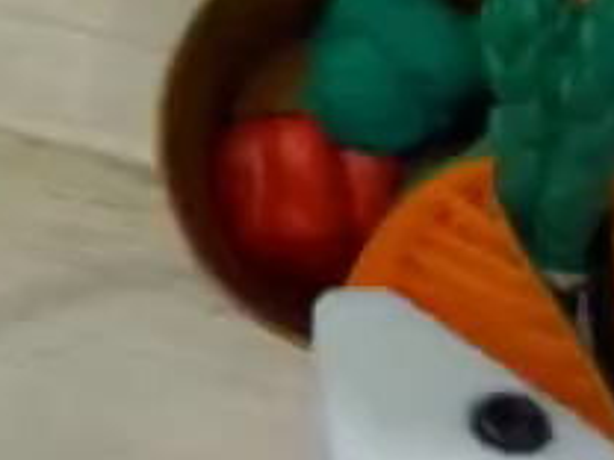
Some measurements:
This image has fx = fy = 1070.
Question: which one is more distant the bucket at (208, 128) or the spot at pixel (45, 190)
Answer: The spot at pixel (45, 190).

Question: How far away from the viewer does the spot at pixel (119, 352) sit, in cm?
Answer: ~40.2 centimetres.

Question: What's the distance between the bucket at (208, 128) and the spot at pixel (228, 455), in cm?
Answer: ~12.2 centimetres.

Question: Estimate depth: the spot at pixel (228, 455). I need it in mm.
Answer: ~393 millimetres.

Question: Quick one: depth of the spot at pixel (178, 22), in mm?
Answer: ~423 millimetres.

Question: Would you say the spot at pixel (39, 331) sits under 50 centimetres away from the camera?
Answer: Yes.

